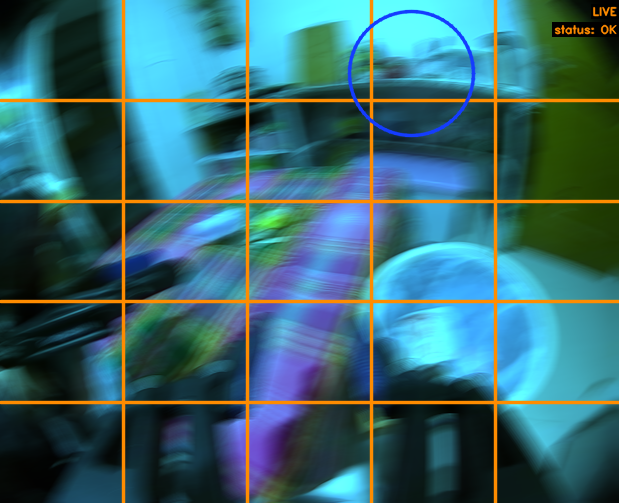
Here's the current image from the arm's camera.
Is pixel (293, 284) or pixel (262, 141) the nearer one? pixel (293, 284)
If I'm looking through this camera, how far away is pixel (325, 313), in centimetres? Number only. 23.3
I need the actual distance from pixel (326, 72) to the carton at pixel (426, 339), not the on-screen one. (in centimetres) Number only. 141.4
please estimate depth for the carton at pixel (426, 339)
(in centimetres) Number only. 27.4
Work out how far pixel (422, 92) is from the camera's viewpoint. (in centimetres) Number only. 98.4
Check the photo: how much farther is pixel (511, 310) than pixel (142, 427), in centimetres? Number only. 20.4
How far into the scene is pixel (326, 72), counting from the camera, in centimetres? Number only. 110.6
